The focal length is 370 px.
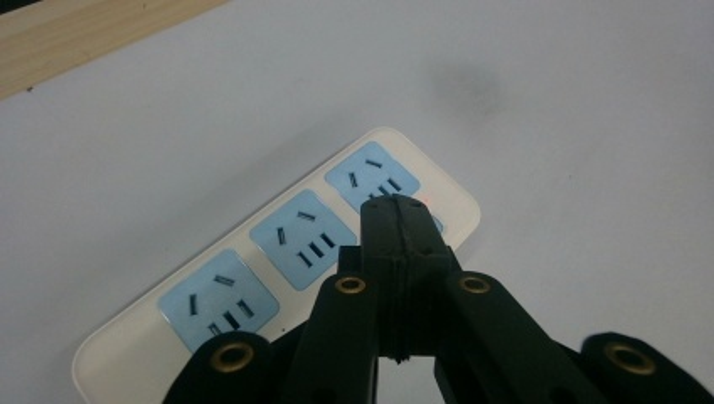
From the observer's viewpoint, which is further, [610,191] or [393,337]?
[610,191]

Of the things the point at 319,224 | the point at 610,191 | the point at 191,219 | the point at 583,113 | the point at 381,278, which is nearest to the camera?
the point at 381,278

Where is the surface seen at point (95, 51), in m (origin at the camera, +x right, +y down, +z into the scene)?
(-0.160, -0.092, 0.221)

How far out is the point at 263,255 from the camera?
149mm

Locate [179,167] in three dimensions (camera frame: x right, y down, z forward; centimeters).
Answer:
(-9.5, -1.9, 19.5)

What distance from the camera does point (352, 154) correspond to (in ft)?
0.579

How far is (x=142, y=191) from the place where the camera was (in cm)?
18.7

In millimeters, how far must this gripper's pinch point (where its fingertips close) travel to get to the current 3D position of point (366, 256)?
35

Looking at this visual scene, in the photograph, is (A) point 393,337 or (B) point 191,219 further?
(B) point 191,219

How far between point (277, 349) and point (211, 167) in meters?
0.157

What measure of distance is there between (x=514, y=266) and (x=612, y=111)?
0.491 ft

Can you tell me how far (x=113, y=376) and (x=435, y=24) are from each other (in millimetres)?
280

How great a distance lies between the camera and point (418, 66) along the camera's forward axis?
0.250 m

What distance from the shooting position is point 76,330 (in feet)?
0.513

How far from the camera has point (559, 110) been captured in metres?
0.250

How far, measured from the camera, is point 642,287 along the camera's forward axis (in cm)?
20.0

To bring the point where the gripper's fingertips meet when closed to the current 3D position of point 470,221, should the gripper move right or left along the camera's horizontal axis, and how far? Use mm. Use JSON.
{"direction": "right", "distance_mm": 43}

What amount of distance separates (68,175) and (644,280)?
0.313 meters

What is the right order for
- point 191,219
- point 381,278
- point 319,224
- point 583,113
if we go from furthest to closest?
point 583,113, point 191,219, point 319,224, point 381,278

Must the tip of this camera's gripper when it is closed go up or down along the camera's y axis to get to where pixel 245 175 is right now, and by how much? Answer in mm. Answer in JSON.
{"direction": "up", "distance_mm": 22}

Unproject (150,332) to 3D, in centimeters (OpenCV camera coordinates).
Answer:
(-7.5, 4.7, 13.2)

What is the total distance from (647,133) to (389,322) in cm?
26.8

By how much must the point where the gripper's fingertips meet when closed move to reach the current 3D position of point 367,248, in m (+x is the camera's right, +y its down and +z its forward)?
(-0.007, 0.003, -0.031)

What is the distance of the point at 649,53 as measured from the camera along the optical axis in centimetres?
28.9

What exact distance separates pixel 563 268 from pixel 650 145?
0.407ft

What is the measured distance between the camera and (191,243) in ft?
0.585

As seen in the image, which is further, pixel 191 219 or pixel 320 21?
pixel 320 21
